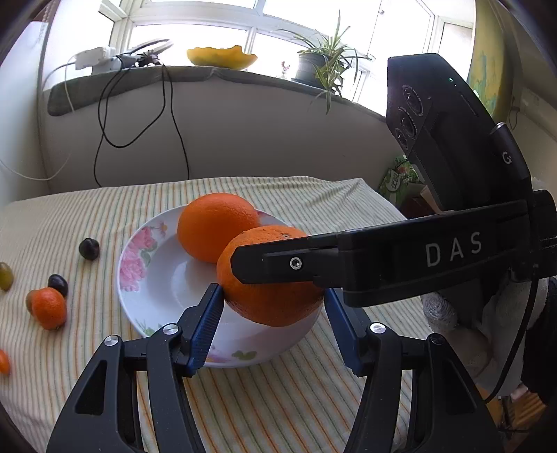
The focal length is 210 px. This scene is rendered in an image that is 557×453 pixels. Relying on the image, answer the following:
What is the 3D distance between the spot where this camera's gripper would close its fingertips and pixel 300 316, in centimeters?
2.6

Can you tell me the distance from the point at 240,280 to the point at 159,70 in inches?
18.90

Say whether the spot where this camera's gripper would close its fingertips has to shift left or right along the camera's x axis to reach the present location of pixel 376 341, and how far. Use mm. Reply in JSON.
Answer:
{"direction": "right", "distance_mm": 39}

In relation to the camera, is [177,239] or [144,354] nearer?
[144,354]

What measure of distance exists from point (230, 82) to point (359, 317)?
0.506 meters

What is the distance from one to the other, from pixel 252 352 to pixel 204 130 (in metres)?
0.479

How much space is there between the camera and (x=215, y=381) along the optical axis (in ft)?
0.401

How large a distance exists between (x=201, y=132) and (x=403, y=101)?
46.5 cm

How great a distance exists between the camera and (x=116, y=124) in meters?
0.333

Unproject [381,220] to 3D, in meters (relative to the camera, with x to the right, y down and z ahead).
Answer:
(0.194, -0.019, 0.353)

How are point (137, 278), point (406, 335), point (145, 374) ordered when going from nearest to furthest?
1. point (145, 374)
2. point (137, 278)
3. point (406, 335)

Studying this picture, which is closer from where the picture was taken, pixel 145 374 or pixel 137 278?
pixel 145 374

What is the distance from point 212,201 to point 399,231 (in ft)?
0.520

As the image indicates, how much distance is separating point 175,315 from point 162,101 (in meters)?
0.437

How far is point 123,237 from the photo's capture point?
0.202 m

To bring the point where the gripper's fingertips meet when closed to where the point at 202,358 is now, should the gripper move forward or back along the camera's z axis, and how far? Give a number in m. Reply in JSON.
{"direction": "back", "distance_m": 0.054}

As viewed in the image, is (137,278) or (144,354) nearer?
(144,354)

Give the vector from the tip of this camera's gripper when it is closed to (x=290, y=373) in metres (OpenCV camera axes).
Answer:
(0.013, 0.076, 0.010)

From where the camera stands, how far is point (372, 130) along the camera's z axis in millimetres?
629

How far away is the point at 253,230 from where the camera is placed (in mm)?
129

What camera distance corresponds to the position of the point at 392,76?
0.269 feet

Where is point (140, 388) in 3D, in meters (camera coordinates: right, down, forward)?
(-0.096, 0.113, 0.098)

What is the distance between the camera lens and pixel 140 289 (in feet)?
0.462

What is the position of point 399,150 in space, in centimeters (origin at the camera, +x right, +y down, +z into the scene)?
(52.3, -33.4, 73.8)

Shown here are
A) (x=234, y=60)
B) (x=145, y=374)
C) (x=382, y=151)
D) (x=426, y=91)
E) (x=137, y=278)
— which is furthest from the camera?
(x=382, y=151)

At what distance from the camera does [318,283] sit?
0.243 feet

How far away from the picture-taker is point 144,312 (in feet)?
0.411
